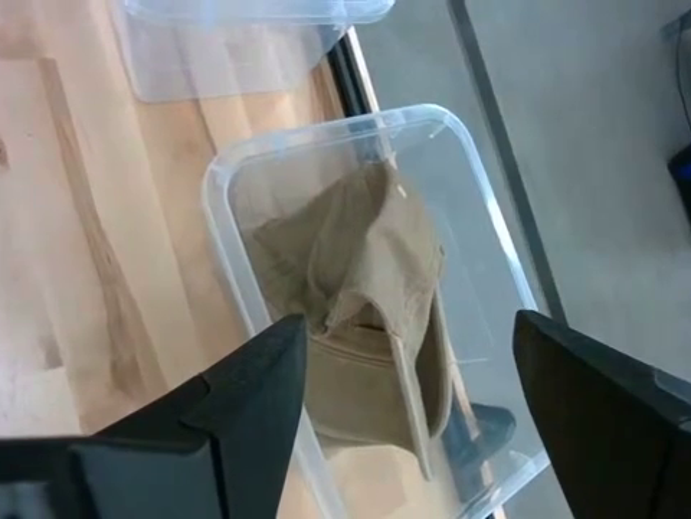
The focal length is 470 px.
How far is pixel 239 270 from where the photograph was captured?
248mm

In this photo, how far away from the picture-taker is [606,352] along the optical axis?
7.9cm

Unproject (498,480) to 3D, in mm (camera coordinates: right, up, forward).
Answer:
(99, -142, 294)

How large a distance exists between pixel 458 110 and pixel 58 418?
5.298ft

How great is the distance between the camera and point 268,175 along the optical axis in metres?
0.279

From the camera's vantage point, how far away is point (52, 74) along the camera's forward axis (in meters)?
0.363

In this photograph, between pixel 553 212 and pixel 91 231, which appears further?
pixel 553 212

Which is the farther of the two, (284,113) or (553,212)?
(553,212)

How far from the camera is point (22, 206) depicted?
1.117 ft

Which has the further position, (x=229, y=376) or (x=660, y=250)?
(x=660, y=250)

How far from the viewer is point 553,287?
172.0cm

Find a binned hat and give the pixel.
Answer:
[372,309]

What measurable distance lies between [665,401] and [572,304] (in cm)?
188.6

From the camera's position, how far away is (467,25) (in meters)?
1.778

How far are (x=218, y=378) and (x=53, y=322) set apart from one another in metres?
0.318

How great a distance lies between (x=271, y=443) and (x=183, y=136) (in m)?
0.362

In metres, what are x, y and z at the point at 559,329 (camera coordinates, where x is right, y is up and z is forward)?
(0.042, -0.014, 0.090)

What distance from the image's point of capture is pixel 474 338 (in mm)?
370
